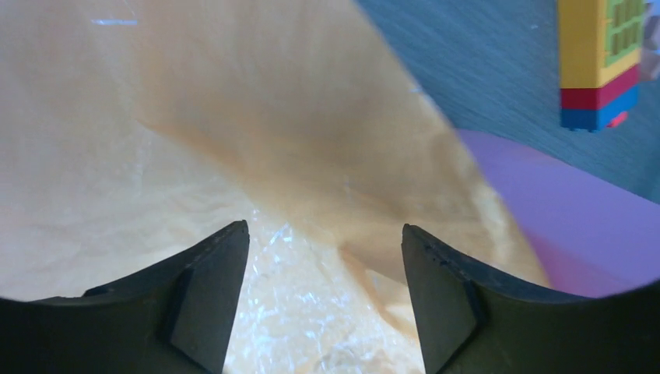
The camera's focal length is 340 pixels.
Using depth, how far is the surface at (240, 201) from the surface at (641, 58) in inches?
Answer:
16.2
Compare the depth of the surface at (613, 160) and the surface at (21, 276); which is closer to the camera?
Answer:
surface at (21, 276)
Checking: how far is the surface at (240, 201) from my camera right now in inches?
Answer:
7.1
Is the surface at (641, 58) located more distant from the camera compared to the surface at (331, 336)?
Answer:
yep
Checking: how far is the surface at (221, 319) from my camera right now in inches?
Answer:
4.5
